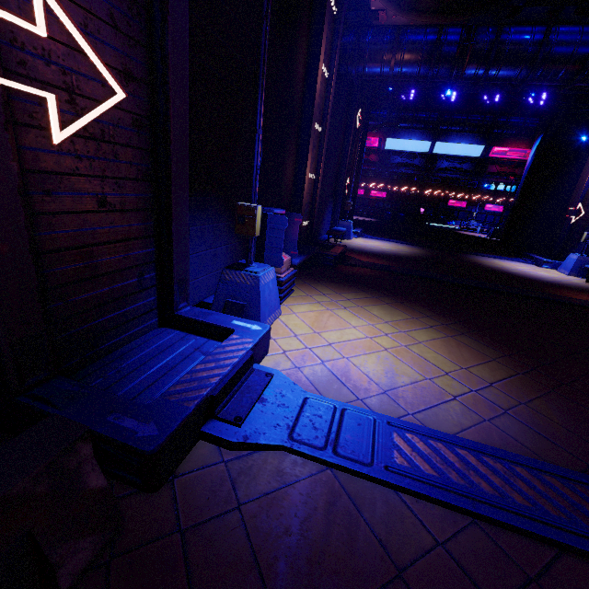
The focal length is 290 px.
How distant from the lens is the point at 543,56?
34.5 feet

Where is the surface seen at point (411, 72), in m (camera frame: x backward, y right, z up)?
(-12.05, 4.80, 9.10)

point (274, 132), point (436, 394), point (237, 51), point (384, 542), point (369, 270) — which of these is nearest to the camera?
point (384, 542)

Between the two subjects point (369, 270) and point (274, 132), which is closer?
point (274, 132)

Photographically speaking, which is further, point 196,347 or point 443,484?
point 196,347

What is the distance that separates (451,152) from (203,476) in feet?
122

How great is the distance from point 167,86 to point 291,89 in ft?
18.9

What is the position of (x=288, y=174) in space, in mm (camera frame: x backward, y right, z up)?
(-9281, -189, 3785)

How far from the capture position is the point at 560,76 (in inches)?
427

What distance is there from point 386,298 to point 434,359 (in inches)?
116

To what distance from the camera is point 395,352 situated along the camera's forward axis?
506 cm

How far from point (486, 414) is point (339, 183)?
628 inches

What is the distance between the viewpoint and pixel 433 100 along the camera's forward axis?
29219mm

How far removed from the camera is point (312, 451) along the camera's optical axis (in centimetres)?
286

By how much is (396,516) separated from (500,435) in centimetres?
190

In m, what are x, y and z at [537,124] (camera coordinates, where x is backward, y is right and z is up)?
(-27.69, 22.89, 15.96)

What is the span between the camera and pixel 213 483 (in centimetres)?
252

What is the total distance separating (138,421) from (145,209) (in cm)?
262

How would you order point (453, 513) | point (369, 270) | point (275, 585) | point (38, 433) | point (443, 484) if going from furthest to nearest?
point (369, 270)
point (443, 484)
point (453, 513)
point (275, 585)
point (38, 433)

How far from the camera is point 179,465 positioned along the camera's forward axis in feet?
8.63

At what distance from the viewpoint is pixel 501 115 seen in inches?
1123

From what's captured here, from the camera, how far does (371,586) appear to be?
1.98m
